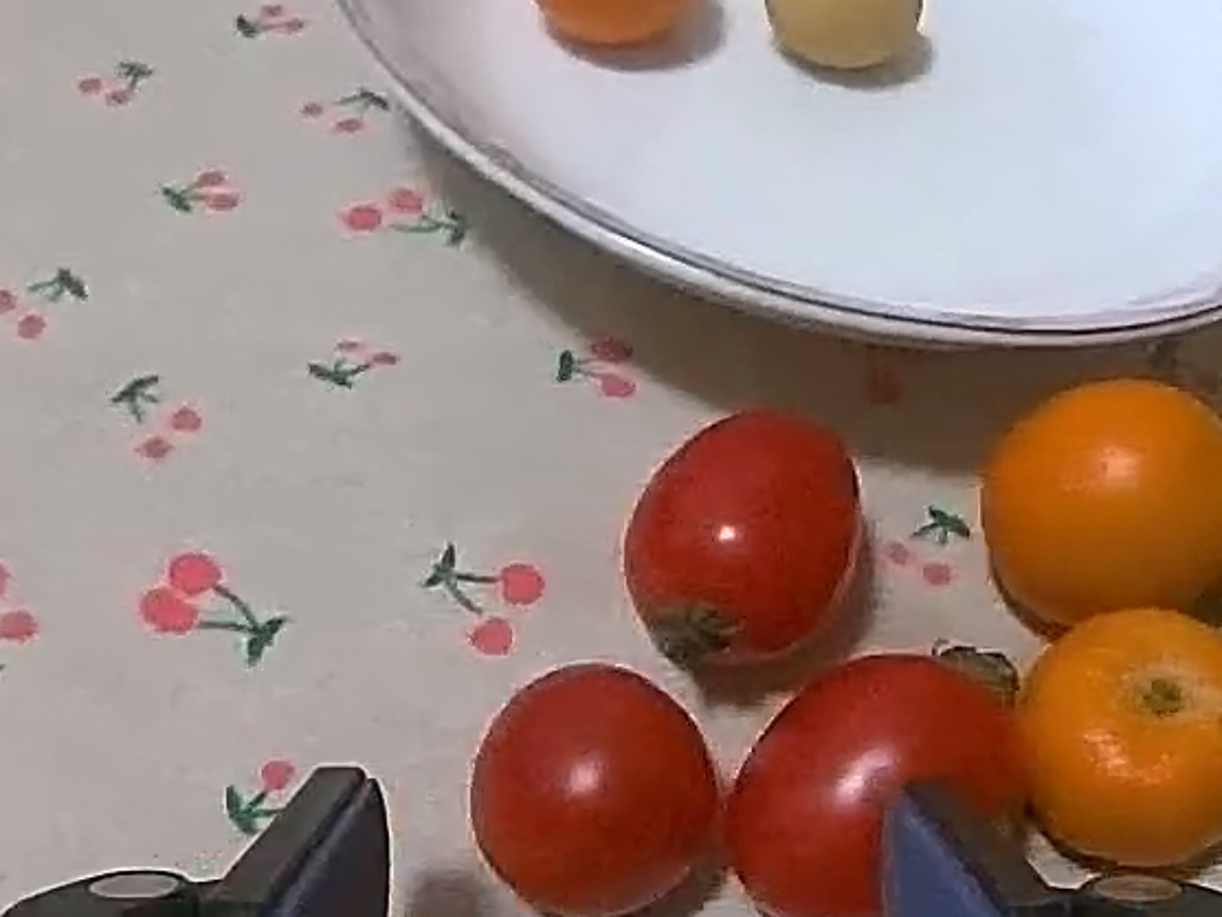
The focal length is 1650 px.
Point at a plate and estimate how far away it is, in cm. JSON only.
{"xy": [1132, 124], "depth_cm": 29.1}
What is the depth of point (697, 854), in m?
0.186
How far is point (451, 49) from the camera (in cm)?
26.5
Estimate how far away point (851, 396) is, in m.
0.248
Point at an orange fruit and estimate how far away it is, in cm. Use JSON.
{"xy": [1119, 482], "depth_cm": 20.7}
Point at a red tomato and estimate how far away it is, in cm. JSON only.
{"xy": [596, 790], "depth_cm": 17.9}
